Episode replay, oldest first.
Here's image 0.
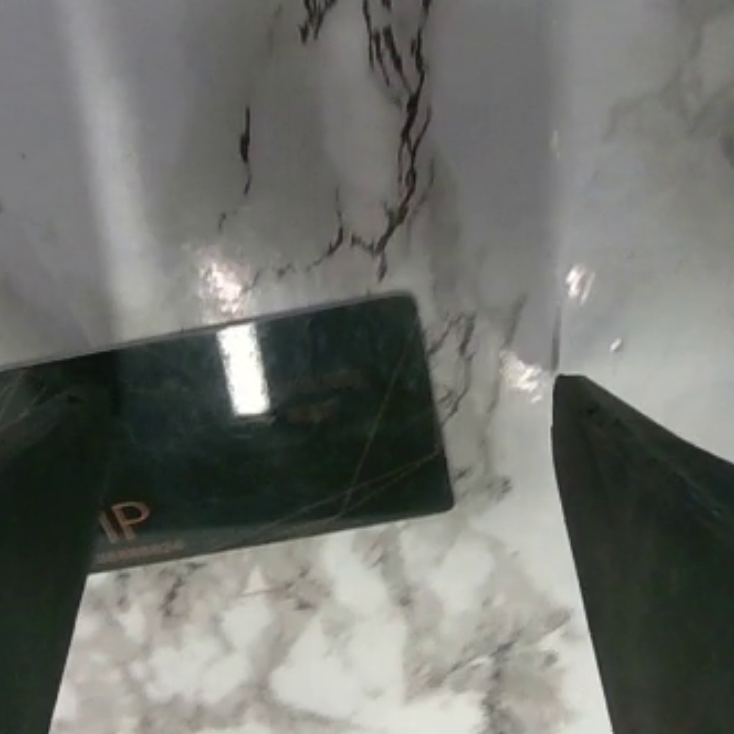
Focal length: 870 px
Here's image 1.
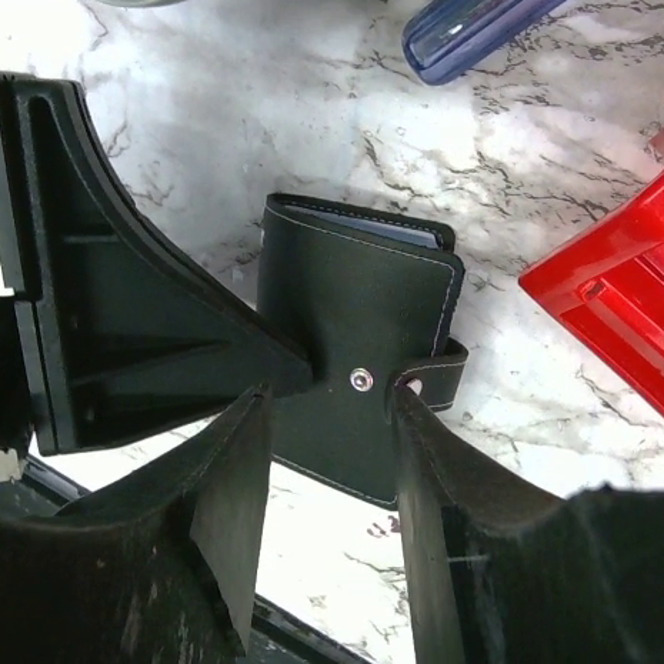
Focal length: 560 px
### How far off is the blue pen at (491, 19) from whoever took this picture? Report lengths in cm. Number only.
15.6

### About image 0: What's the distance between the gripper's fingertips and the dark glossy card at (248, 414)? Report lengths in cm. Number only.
1.7

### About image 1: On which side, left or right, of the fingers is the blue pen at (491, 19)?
right

